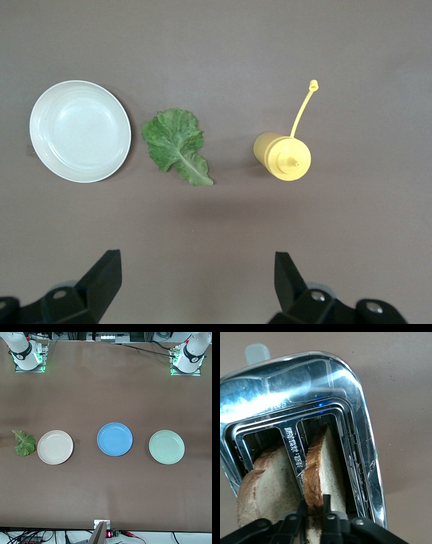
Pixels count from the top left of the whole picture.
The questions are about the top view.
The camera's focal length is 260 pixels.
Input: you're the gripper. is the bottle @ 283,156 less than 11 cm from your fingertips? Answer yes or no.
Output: no
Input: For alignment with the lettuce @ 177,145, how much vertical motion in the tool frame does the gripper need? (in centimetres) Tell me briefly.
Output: Moving 5.3 cm up aligns it.
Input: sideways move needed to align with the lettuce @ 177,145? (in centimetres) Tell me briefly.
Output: Approximately 6.5 cm to the left.
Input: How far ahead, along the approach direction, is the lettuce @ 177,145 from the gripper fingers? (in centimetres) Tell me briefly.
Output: The lettuce @ 177,145: 35.8 cm.
